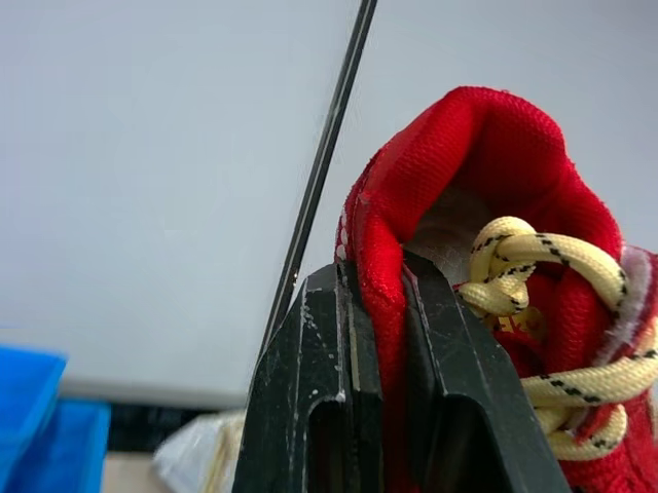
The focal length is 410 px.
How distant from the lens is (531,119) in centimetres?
7.7

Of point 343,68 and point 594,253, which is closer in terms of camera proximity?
point 594,253

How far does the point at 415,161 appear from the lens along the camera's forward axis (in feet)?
0.24

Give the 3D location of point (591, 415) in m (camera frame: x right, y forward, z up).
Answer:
(0.044, 0.067, -0.029)

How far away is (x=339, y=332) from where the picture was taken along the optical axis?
0.06 metres

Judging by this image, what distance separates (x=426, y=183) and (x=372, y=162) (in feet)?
0.05

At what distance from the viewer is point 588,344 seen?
7.0 cm

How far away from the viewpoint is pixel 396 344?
0.07 metres

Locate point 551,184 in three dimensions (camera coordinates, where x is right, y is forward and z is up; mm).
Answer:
(46, 83, 13)

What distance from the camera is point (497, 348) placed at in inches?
2.42

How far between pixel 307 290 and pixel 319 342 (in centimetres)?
1.2

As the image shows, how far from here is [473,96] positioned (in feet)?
0.25

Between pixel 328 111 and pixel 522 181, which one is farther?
pixel 328 111

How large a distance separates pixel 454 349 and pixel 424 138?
0.125 ft

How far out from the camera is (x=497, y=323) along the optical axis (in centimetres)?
8.1

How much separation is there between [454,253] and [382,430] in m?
0.05

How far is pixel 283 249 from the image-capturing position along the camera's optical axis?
29.27 inches

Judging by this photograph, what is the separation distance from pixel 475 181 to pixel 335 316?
0.05 m

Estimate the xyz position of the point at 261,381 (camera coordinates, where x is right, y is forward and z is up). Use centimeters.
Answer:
(-1.1, 6.1, -2.1)

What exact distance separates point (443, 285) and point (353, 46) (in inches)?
29.44

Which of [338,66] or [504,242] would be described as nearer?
[504,242]
